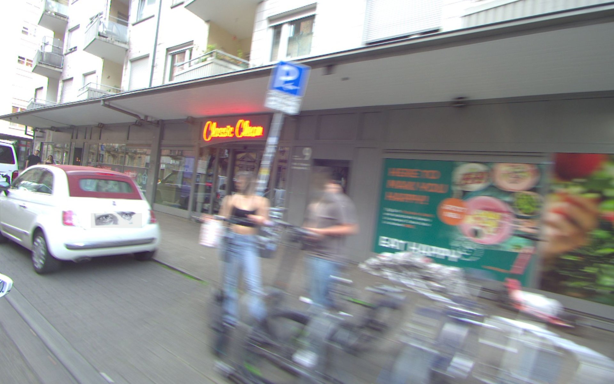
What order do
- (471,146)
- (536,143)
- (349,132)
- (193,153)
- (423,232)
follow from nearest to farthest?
(536,143), (471,146), (423,232), (349,132), (193,153)

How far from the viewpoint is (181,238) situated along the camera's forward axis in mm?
7700

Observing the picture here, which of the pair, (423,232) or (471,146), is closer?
(471,146)

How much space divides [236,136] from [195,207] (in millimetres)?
3062

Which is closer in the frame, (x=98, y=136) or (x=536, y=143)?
(x=536, y=143)

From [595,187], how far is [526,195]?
2.85 feet

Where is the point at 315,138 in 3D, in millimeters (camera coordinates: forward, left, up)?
(7789, -185, 1487)

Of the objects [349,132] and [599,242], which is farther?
[349,132]

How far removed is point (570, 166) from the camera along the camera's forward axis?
492cm

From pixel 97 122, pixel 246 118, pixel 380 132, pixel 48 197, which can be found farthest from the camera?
pixel 97 122

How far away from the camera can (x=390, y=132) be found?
6657mm

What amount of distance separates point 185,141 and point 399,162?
776 cm

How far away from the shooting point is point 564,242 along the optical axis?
4.93m

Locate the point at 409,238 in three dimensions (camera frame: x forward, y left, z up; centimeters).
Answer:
(630, -201, -73)

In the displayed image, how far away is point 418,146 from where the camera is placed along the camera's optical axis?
6.28m

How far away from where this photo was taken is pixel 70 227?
14.1 feet

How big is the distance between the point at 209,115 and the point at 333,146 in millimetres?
4850

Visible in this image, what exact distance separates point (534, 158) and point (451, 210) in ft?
4.97

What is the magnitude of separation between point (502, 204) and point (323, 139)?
403 centimetres

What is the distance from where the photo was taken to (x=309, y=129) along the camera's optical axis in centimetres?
796

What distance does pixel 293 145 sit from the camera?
26.9 ft

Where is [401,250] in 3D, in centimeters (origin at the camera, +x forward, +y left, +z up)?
(636, -187, -96)

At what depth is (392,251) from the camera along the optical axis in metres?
6.49
